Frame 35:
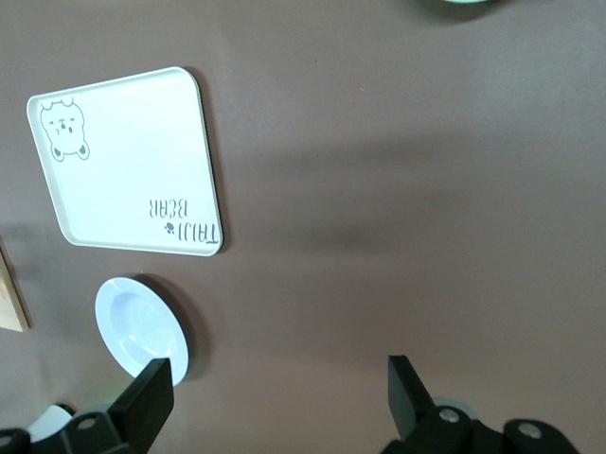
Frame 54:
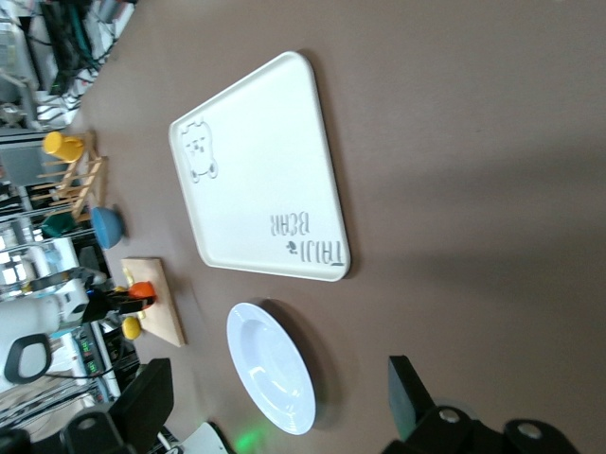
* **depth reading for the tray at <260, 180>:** 512 millimetres
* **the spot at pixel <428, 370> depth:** 382 millimetres
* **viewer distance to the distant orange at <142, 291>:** 979 millimetres
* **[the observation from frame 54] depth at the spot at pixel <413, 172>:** 337 millimetres
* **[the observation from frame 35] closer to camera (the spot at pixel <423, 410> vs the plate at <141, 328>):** The spot at pixel <423, 410>
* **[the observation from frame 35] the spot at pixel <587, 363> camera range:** 381 millimetres
